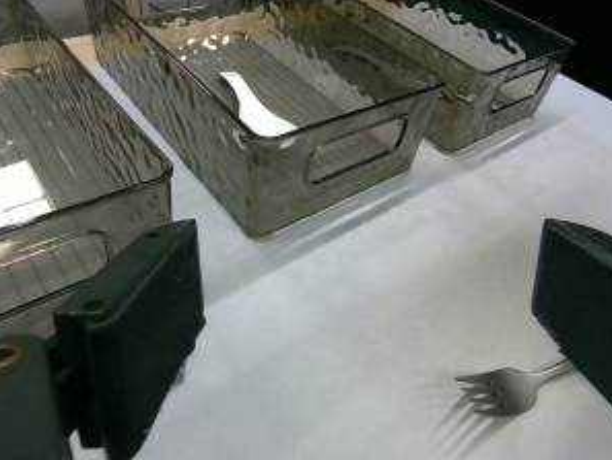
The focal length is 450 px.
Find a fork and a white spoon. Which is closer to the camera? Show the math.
Fork: at (501, 388), depth ≈ 23.2 cm
White spoon: at (268, 124), depth ≈ 33.9 cm
Compare the depths: 23.2 < 33.9
Closer to the camera: fork
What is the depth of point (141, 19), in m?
0.398
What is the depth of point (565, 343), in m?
0.088
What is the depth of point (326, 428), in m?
0.205
